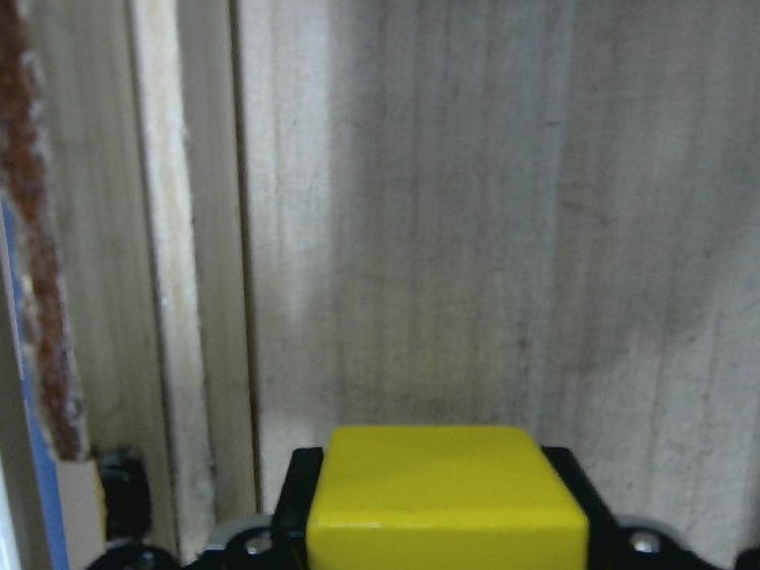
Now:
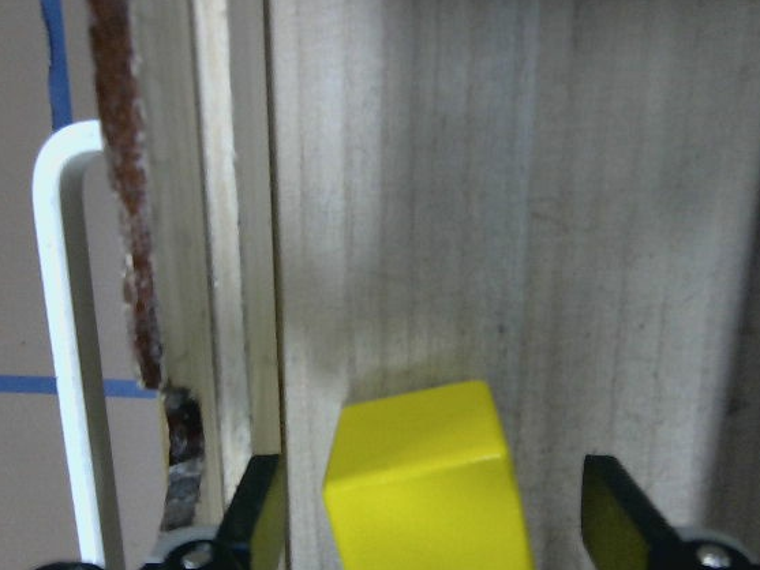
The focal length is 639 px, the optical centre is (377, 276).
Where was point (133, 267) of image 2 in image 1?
[33, 295]
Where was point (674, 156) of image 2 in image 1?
[741, 132]
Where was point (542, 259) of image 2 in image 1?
[574, 260]
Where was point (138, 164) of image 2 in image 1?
[34, 148]
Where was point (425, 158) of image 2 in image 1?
[431, 135]
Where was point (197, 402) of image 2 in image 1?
[139, 460]
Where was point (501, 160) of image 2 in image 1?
[527, 137]
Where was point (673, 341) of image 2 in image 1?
[728, 357]
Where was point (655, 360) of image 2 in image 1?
[706, 379]
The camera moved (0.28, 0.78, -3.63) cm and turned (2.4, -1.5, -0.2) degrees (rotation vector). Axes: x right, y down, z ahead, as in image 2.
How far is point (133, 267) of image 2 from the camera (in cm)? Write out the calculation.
In image 1: (33, 295)
Lens distortion: small
With the camera's turn undone = (33, 295) rotated by (-2.4, 1.5, 0.2) degrees = (53, 320)
Parallax in x = 53 - 133 = -80 px
Pixels from centre = 53 - 377 = -324 px
Depth = (focal length * move right - pixels from centre * move ahead) / parallax = (639 * 0.28 - (-324) * (-3.63)) / (-80) = (178.92 - 1176.12) / (-80) = -997.2 / (-80) = 12.5 cm
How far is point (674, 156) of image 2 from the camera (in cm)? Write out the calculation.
In image 1: (741, 132)
Lens distortion: small
With the camera's turn undone = (741, 132) rotated by (-2.4, 1.5, 0.2) degrees = (761, 159)
Parallax in x = 761 - 674 = 87 px
Pixels from centre = 761 - 377 = 384 px
Depth = (focal length * move right - pixels from centre * move ahead) / parallax = (639 * 0.28 - 384 * (-3.63)) / 87 = (178.92 - (-1393.92)) / 87 = 1572.84 / 87 = 18.1 cm
